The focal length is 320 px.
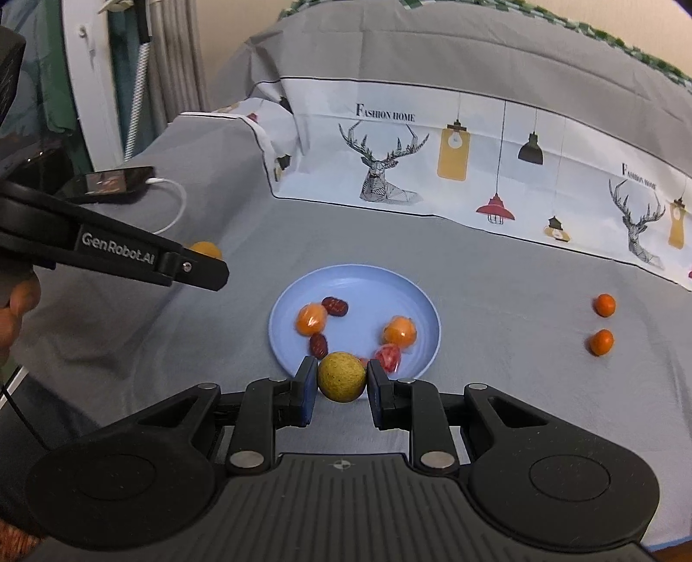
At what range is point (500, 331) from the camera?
0.383 m

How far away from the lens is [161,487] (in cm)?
4.3

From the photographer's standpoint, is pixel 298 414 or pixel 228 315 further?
pixel 228 315

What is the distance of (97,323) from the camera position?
285 mm

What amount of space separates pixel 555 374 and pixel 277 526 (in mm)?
402

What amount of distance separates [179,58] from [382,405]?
1.117 meters

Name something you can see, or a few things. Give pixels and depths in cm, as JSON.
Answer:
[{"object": "plate", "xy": [355, 281], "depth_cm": 43.6}]

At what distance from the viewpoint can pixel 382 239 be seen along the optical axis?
1.718 ft

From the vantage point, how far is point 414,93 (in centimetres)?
57.3

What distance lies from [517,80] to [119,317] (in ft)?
2.584

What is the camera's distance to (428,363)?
1.060 feet

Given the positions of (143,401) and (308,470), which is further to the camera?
(143,401)

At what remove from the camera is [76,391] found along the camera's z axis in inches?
9.66

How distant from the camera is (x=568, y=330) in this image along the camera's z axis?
0.376 metres

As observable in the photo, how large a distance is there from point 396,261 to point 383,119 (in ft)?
1.133

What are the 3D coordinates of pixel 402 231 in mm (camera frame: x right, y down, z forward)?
(98, -100, 539)

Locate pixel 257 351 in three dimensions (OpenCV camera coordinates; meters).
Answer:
(-0.102, 0.071, 0.366)

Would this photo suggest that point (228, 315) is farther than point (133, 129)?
No
